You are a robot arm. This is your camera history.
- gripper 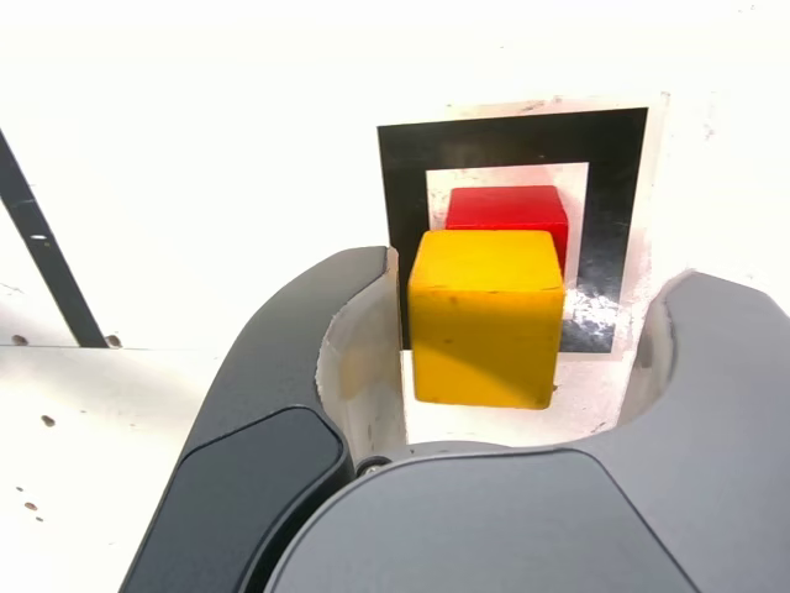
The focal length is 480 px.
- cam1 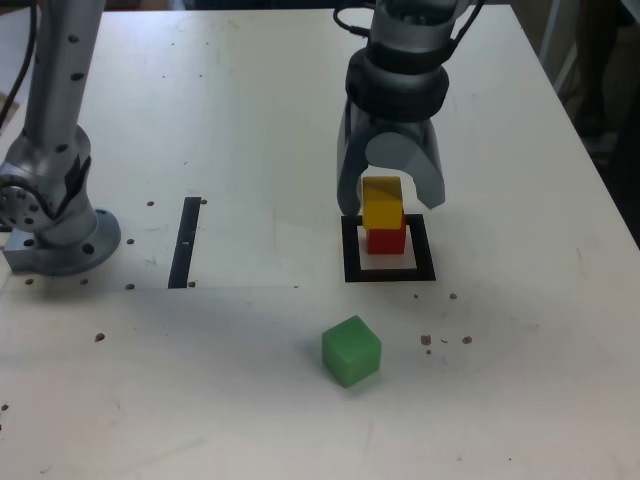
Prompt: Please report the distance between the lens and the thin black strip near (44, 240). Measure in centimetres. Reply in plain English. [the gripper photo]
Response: Depth: 24.2 cm.

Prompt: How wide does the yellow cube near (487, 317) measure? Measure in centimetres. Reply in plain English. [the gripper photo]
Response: I'd say 4.0 cm.

